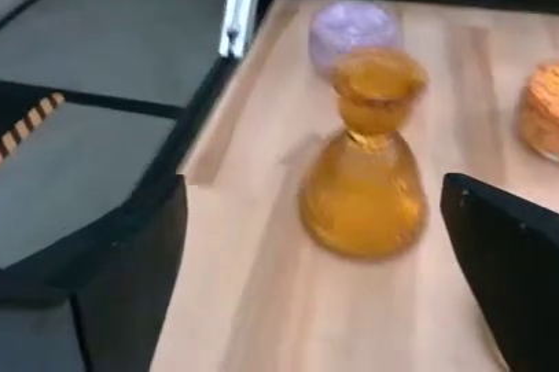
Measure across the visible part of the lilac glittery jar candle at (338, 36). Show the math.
Actual size ≈ 6.1 cm
Edge pixels: (309, 49), (390, 15)
Size in pixels = √((390 - 309)² + (49 - 15)²) = 88 px
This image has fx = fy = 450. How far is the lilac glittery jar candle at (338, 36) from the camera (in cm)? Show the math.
Distance from the camera = focal length × actual size / size in pixels = 450 × 6.1 / 88 = 31.2 cm
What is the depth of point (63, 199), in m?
1.324
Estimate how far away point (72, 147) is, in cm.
148.3
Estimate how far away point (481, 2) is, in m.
0.388
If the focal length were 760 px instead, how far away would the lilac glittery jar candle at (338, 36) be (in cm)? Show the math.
Distance from the camera = focal length × actual size / size in pixels = 760 × 6.1 / 88 = 52.7 cm
